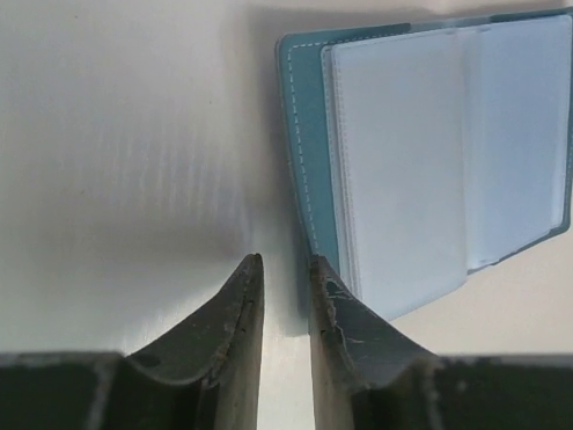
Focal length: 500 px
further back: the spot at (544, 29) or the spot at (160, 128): spot at (544, 29)
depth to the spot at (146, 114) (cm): 13.2
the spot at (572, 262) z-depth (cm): 26.1
